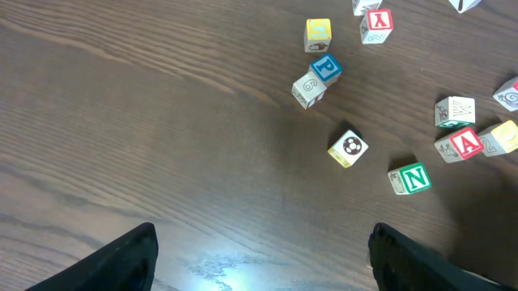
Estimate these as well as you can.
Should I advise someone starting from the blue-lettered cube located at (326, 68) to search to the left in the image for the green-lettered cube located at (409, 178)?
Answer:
no
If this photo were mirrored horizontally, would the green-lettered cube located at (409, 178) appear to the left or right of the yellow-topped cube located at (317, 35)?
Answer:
left
